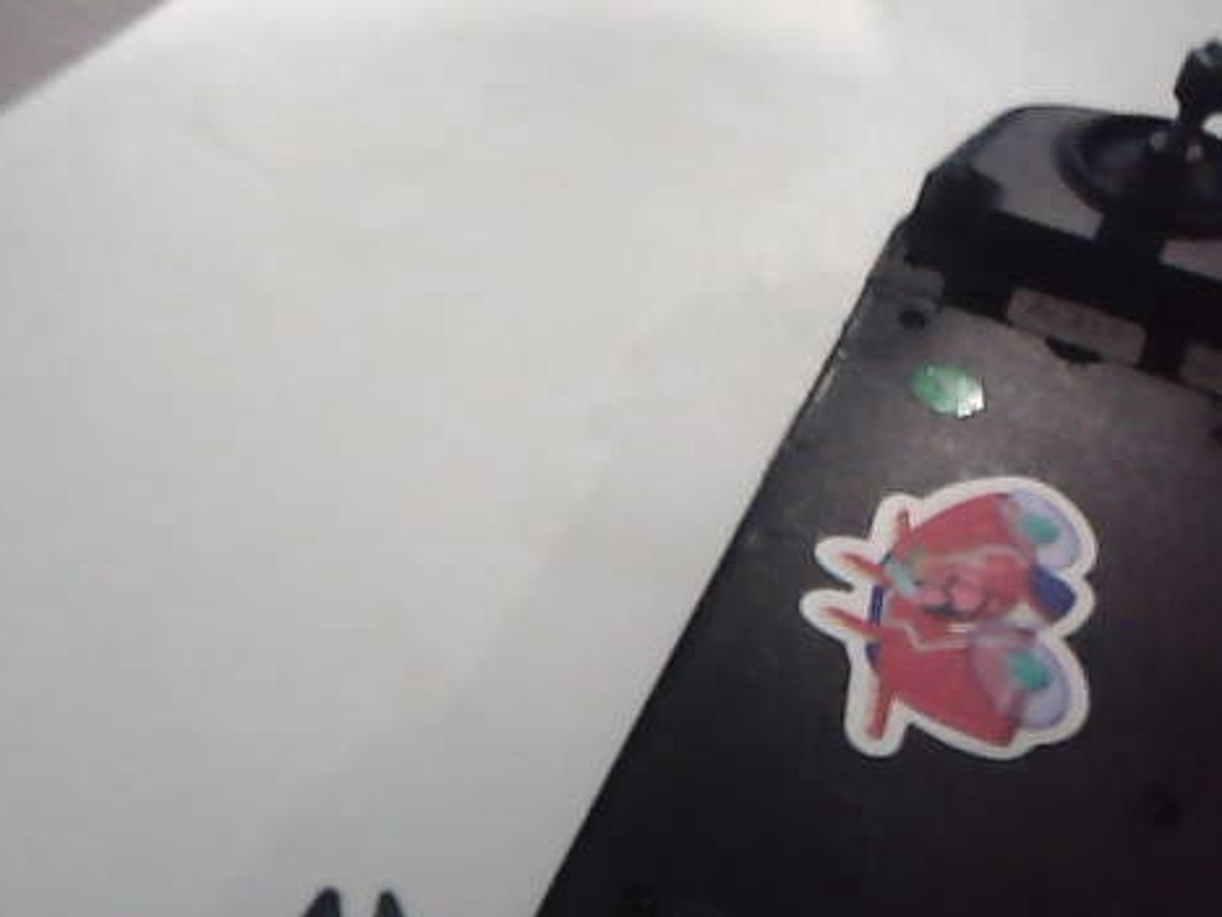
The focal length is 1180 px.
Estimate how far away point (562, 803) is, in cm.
15.9
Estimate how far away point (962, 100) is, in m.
0.279
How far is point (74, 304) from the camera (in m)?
0.205
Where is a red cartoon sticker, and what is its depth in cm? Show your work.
Pixel: (956, 615)
Opposite edges: (802, 613), (1084, 619)
Span in the image = sqrt((1084 - 802)**2 + (619 - 613)**2) = 282 px
Real span ~ 3.6 cm
Distance from the camera = focal length * real span / span in the image = 1180 * 3.6 / 282 = 15.1 cm
